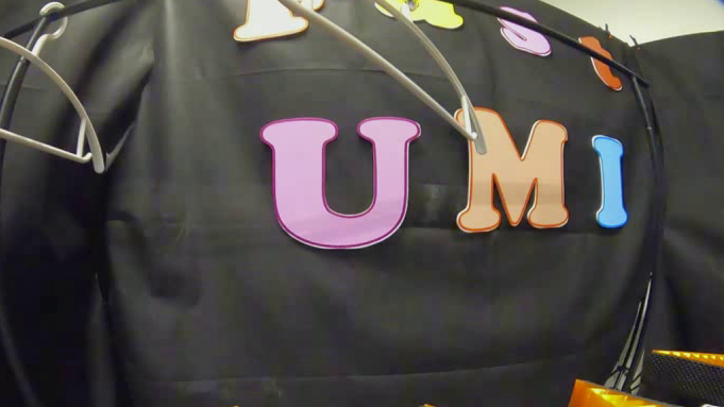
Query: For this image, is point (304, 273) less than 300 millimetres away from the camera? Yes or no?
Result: no
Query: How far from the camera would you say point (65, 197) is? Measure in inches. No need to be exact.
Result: ~15 inches
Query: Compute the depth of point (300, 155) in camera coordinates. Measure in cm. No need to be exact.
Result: ~63 centimetres
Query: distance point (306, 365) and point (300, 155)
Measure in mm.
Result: ~461 millimetres
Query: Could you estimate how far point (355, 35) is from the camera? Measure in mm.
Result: ~670 millimetres
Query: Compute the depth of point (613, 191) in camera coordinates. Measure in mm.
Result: ~731 millimetres
